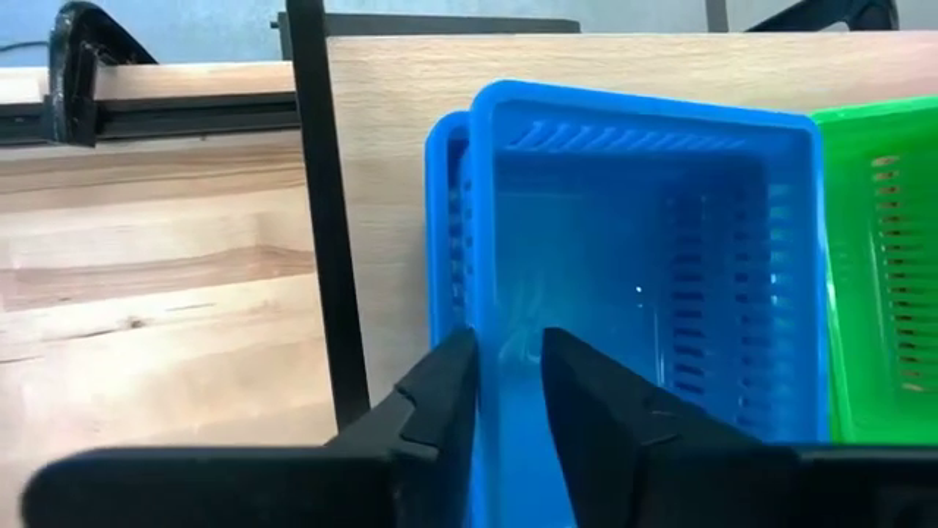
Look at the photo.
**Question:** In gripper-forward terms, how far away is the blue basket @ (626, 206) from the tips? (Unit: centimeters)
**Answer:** 8.6 cm.

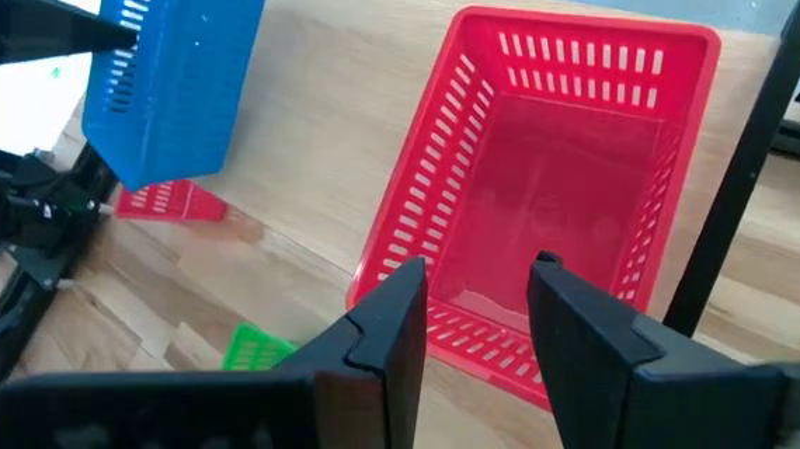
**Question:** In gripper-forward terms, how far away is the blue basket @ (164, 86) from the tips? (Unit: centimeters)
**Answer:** 17.9 cm.

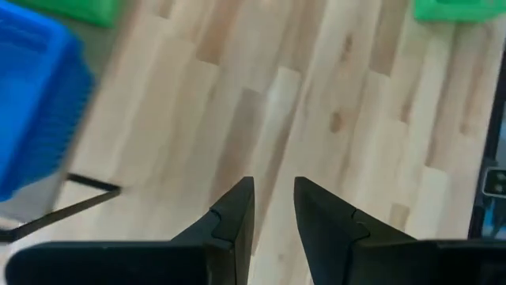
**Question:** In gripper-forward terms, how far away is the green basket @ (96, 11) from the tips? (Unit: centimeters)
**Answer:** 28.0 cm.

